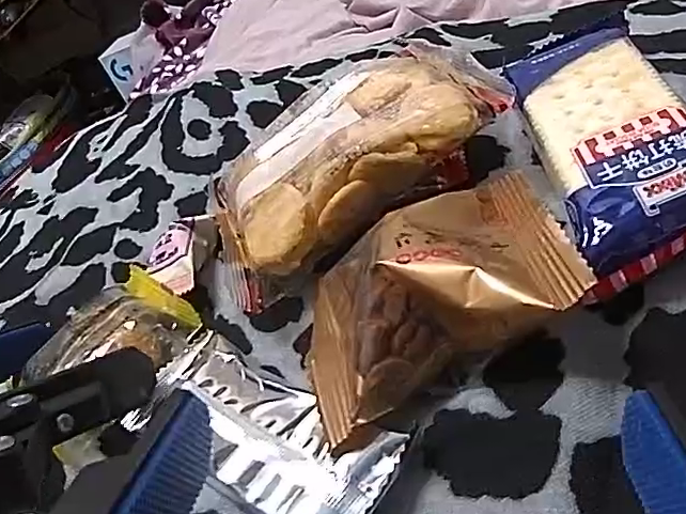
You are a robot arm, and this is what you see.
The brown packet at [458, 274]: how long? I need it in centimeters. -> 7.2 cm.
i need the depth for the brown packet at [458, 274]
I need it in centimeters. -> 14.8 cm.
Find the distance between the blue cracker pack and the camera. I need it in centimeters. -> 16.5 cm.
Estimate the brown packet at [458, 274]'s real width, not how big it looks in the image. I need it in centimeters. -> 3.9 cm.
